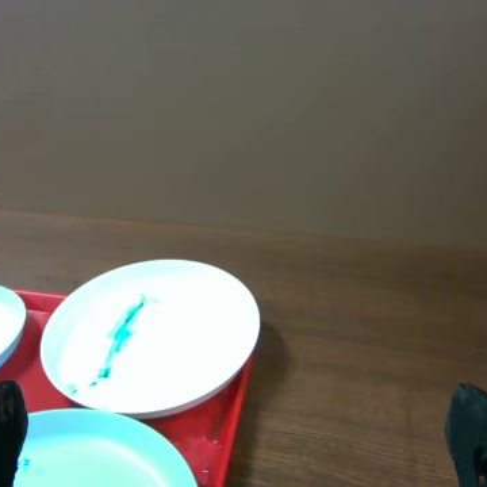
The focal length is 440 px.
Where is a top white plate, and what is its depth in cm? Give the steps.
Location: (152, 333)
Edges: (42, 338), (256, 338)
Size in pixels = 256 - 42 = 214 px
True size ≈ 17.9 cm
Distance from the camera = focal length · true size / size in pixels = 440 · 17.9 / 214 = 36.8 cm
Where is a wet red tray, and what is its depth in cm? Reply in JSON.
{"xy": [200, 428], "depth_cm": 31.0}
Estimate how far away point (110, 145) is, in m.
0.627
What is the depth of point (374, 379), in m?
0.366
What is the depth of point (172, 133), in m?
0.602
